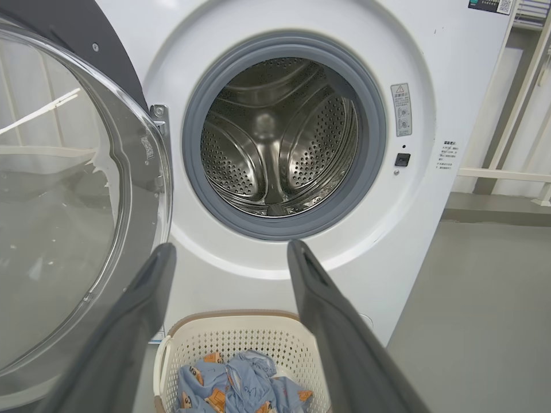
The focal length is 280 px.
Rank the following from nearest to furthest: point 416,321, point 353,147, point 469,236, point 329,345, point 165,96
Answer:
point 329,345 → point 165,96 → point 353,147 → point 416,321 → point 469,236

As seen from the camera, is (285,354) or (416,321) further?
(416,321)

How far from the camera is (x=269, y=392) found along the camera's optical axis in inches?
19.77

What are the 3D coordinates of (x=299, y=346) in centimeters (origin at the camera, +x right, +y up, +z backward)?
(4.5, -27.1, -56.3)

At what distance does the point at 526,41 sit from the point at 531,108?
28.1cm

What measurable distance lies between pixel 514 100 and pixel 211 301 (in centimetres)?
152.3

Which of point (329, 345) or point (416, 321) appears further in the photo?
point (416, 321)

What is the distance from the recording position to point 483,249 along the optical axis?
119.0 cm

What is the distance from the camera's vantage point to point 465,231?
52.59 inches

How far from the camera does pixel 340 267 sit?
547mm

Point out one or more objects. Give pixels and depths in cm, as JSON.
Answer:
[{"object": "cream basket", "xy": [240, 345], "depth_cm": 58.1}, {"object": "light blue clothes", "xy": [240, 385], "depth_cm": 50.6}, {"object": "white washing machine", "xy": [447, 57], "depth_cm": 40.9}]

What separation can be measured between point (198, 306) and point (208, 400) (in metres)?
0.158

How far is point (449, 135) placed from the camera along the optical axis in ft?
1.511

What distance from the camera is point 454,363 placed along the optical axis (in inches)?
26.86

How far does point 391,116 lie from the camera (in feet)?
1.483

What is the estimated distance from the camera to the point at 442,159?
0.477 meters

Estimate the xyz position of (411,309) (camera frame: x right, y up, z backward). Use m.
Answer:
(0.367, -0.282, -0.828)

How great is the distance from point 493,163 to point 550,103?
0.315 meters
